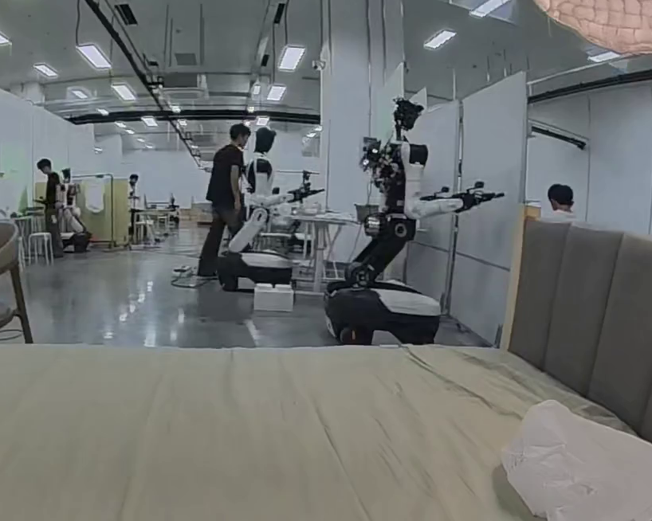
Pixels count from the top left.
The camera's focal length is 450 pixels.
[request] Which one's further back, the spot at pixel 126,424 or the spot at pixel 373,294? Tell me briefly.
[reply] The spot at pixel 373,294.
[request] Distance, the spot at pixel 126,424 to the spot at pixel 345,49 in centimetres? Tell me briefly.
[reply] Around 639 cm.
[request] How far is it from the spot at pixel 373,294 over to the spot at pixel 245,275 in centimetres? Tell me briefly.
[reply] I'd say 168 cm.
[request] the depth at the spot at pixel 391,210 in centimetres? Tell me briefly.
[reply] Approximately 285 cm.
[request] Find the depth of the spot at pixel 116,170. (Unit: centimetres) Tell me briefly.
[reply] Approximately 714 cm.
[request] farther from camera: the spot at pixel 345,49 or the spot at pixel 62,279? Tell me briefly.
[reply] The spot at pixel 345,49 is more distant.
